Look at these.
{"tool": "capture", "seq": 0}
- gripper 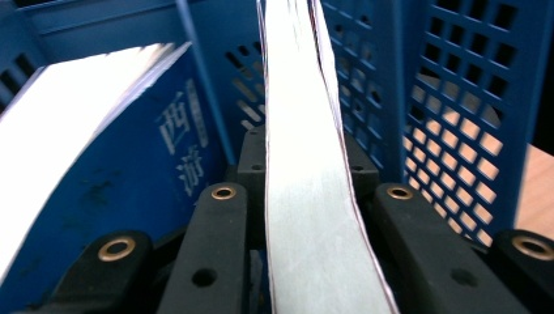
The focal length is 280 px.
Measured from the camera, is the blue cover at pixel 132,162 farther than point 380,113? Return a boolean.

false

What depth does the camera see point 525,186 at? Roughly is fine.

Approximately 340 millimetres.

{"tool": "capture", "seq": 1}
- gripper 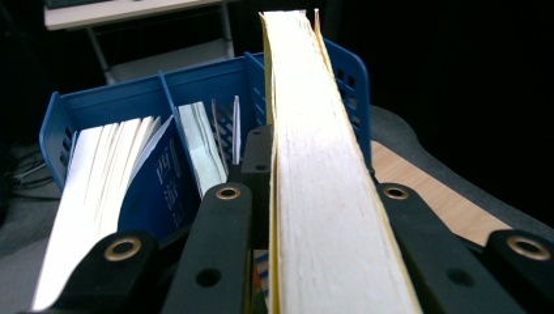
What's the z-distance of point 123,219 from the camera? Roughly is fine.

Approximately 171 millimetres.

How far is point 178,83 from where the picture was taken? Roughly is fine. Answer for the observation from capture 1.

Close to 268 millimetres.

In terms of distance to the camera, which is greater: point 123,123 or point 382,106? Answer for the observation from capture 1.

Point 382,106 is the farther one.

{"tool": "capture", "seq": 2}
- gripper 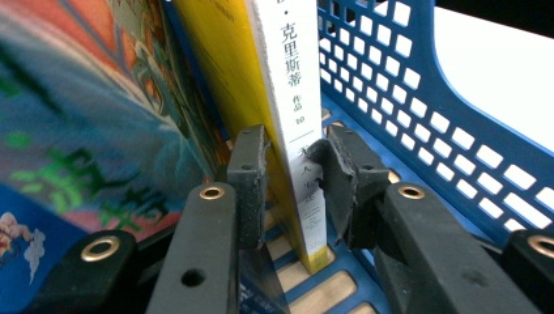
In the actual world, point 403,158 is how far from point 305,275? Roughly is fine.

Around 123 millimetres.

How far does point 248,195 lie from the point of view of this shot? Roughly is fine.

I'd estimate 82 millimetres.

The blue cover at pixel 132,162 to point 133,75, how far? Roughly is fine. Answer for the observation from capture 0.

Best guess: 41 millimetres.

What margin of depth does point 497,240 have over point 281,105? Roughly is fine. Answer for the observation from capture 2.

It's 94 millimetres deeper.

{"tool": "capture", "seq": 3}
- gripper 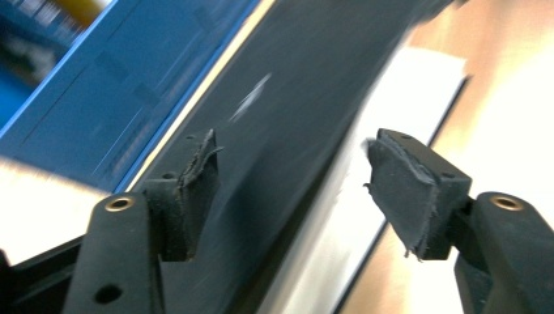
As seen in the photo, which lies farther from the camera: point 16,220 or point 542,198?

The more distant is point 16,220.

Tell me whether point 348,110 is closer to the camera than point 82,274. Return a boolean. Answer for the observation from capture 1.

false

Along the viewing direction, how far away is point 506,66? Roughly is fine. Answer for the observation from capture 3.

192 millimetres, roughly.

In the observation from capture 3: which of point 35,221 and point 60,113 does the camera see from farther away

Point 35,221 is further away.

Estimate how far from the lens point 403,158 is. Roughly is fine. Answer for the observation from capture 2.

The depth is 234 millimetres.

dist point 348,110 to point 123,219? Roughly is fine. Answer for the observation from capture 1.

I get 220 millimetres.

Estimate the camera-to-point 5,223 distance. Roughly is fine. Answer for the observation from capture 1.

Looks like 1272 millimetres.

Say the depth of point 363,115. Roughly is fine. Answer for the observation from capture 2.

Looks like 257 millimetres.

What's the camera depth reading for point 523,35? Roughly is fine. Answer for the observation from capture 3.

Roughly 196 millimetres from the viewpoint.

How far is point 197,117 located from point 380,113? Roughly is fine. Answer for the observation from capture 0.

My estimate is 102 millimetres.

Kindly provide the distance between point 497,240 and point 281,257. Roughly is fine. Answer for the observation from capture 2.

My estimate is 145 millimetres.

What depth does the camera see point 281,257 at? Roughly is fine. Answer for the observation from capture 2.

It's roughly 210 millimetres from the lens.

